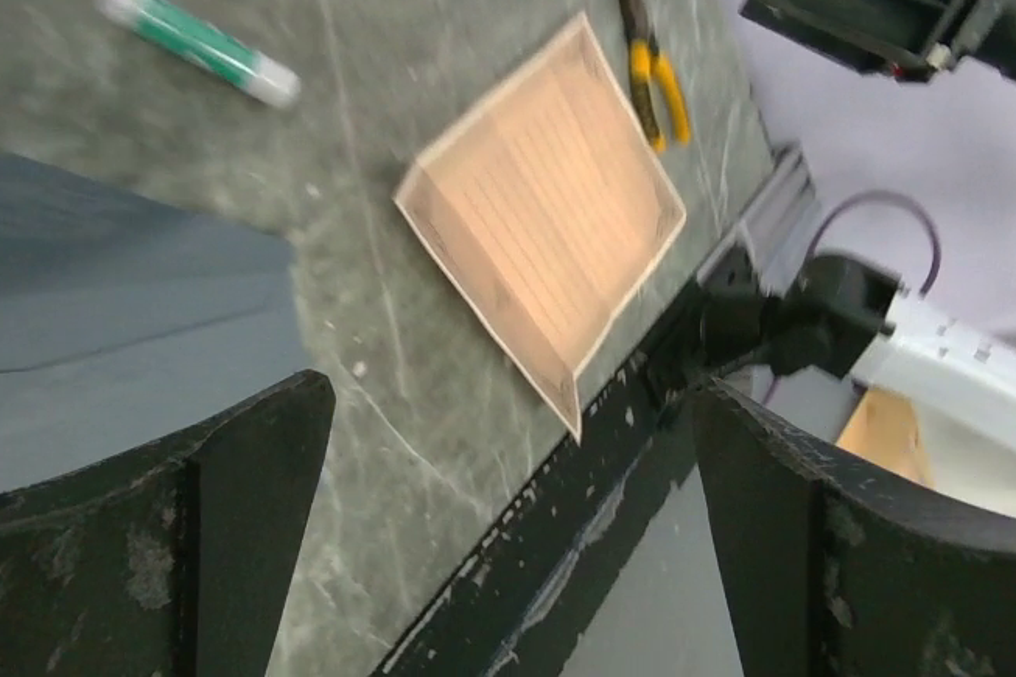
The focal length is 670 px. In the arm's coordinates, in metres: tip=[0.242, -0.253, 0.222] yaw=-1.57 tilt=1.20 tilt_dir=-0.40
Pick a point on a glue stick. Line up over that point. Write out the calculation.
Glue stick: pixel (137, 8)
Going straight down, the gripper lands at: (190, 393)
Error right in the picture ~ -0.041 m
Error up in the picture ~ 0.156 m
Picture right, in the arm's axes = (cos(yaw), sin(yaw)) = (cos(-1.57), sin(-1.57)) = (0.001, -1.000)
Picture up, in the arm's axes = (-sin(yaw), cos(yaw)) = (1.000, 0.001)
Move = error right * picture right + error up * picture up = -0.041 * (0.001, -1.000) + 0.156 * (1.000, 0.001) = (0.156, 0.041) m
Target = tip + move = (0.242, -0.253) + (0.156, 0.041) = (0.398, -0.212) m
Distance to move = sqrt(0.156**2 + 0.041**2) = 0.161 m
Lined up before moving (within 0.02 m)? 0.161 >= 0.02, so no
